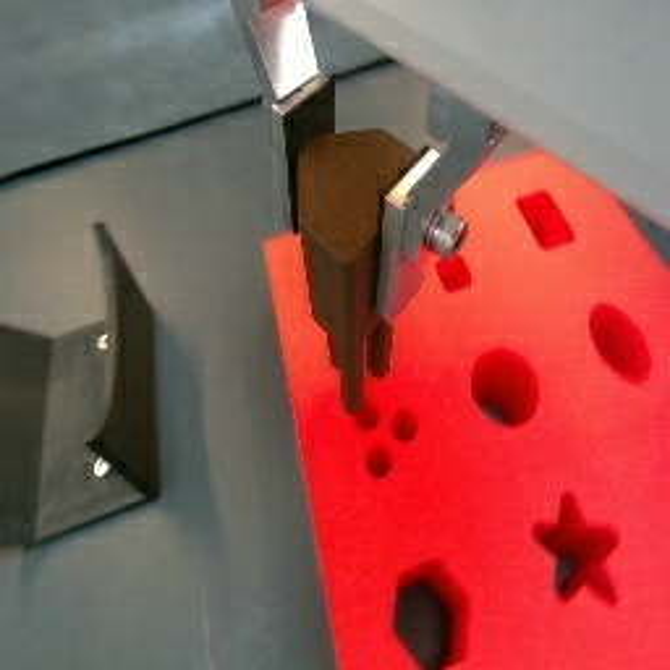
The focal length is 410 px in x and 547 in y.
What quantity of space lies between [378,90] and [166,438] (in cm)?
31.9

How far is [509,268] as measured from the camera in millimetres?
249

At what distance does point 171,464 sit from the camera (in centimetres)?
26.9

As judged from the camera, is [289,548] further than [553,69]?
Yes

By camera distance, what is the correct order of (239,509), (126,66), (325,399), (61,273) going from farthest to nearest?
(126,66)
(61,273)
(239,509)
(325,399)

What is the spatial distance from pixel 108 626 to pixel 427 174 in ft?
0.824

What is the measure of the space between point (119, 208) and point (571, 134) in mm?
394

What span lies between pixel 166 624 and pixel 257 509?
0.068 meters

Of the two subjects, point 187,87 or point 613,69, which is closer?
point 613,69

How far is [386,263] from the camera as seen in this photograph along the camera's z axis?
0.124 metres

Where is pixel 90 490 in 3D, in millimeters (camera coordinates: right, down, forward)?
(-152, 75, 259)

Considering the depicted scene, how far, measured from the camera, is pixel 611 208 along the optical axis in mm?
261

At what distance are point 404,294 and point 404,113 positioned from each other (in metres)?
0.304

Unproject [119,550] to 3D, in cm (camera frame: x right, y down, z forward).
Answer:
(-12.8, 10.0, 24.9)

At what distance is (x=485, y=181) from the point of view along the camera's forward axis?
280mm

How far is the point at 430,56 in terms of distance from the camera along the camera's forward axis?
76 mm

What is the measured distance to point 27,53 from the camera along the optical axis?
1.288 ft

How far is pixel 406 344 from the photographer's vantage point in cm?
23.3

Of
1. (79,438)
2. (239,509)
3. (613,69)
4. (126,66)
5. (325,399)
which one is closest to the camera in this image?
(613,69)

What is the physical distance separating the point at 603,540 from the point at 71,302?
0.381 metres

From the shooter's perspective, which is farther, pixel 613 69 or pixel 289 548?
pixel 289 548

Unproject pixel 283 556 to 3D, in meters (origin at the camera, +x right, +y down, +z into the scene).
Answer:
(-0.026, 0.098, 0.239)

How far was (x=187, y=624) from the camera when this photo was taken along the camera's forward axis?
0.750ft
